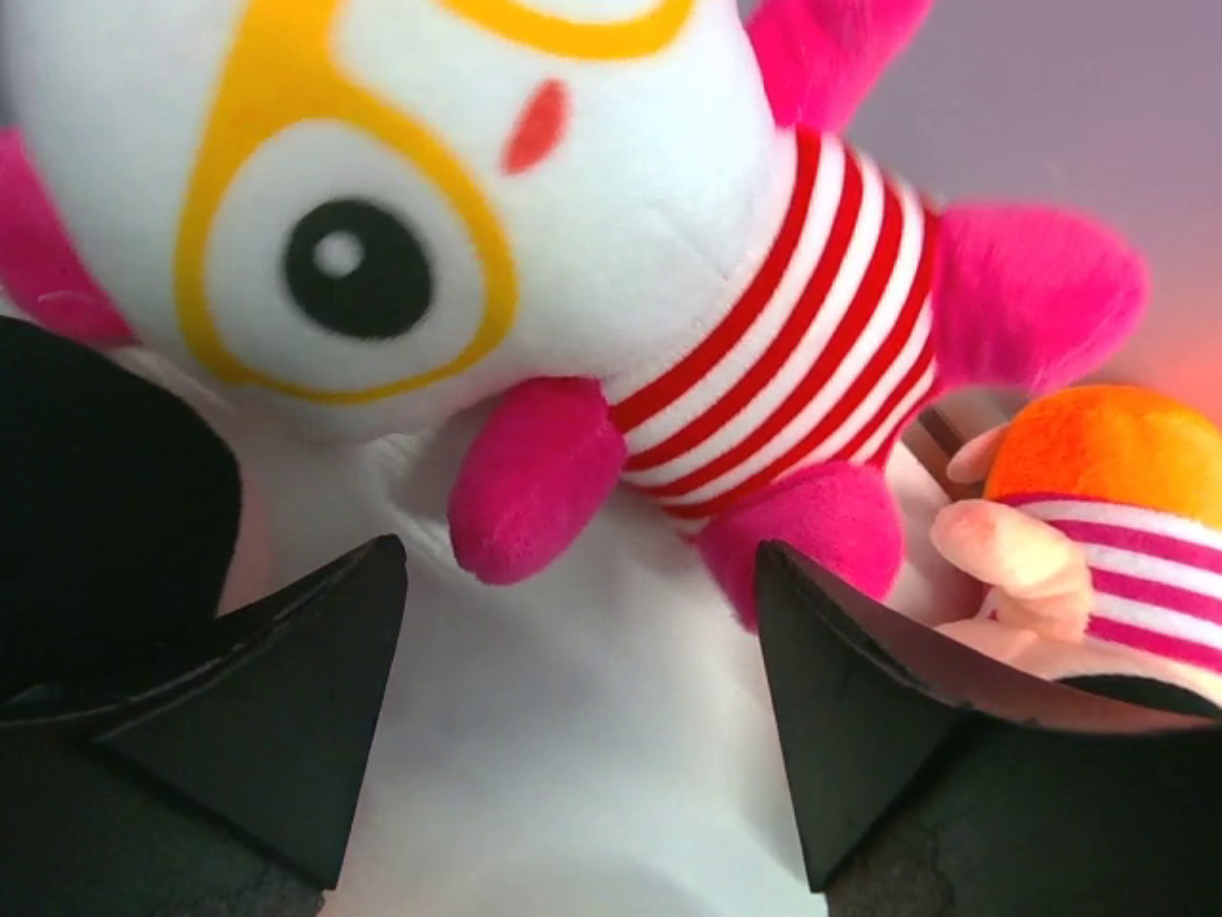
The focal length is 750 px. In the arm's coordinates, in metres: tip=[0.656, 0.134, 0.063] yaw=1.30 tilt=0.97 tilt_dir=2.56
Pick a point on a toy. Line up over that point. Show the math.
Toy: pixel (388, 218)
Where the gripper would land: (527, 539)
Offset right in the picture ≈ -0.043 m
Offset up in the picture ≈ 0.047 m
Picture right, in the arm's axes = (cos(yaw), sin(yaw)) = (cos(1.30), sin(1.30)) = (0.267, 0.964)
Picture up, in the arm's axes = (-sin(yaw), cos(yaw)) = (-0.964, 0.267)
Move = offset right × picture right + offset up × picture up = -0.043 × (0.267, 0.964) + 0.047 × (-0.964, 0.267) = (-0.057, -0.029) m
Goal = tip + move = (0.656, 0.134) + (-0.057, -0.029) = (0.599, 0.105) m
Length of the move = √((-0.057)² + (-0.029)²) = 0.064 m
Lined up to begin with (within 0.02 m)? 0.064 ≥ 0.02, so no
